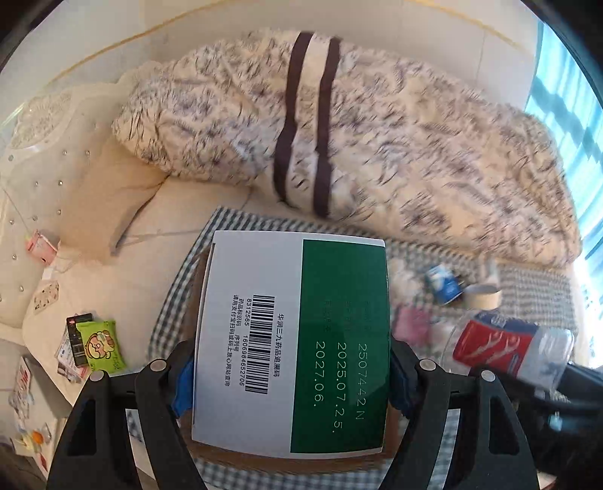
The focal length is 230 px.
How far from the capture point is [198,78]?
18.78 inches

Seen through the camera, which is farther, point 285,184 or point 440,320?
point 285,184

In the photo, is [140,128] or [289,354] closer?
[289,354]

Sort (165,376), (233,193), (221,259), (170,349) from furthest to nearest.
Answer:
(233,193)
(170,349)
(221,259)
(165,376)

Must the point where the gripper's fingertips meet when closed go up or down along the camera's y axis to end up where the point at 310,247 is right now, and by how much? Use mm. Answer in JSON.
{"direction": "up", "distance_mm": 39}

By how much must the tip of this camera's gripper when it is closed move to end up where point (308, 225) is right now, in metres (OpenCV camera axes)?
(0.027, -0.099, 0.348)

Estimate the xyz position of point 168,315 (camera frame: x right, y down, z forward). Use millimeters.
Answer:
(-241, 112, 386)

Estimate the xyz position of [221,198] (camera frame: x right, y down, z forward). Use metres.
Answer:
(-0.184, -0.146, 0.550)

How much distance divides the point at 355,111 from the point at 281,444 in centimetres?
63.7

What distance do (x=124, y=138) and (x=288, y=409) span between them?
29.05 inches

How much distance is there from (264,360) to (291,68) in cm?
65.6

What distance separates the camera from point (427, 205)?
0.404 m

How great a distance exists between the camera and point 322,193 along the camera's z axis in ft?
1.416

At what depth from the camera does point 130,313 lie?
0.397 meters

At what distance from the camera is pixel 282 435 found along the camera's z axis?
6.9cm

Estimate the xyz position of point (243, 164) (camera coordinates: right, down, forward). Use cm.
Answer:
(-10.5, -18.9, 43.9)

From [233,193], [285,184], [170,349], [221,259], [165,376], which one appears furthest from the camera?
[233,193]

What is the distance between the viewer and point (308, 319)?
3.47 inches

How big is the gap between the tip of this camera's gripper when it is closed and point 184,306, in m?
0.343

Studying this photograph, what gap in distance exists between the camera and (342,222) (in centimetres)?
45.9

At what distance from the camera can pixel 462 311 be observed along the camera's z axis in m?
0.360

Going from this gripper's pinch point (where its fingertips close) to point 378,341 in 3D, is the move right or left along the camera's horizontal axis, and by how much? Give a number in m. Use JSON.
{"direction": "right", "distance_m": 0.033}

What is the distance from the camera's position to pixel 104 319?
0.388 metres

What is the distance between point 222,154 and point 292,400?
19.04 inches

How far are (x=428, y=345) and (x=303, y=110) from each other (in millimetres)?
602

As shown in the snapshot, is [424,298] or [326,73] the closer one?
[424,298]

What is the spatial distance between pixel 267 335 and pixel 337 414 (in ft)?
0.136
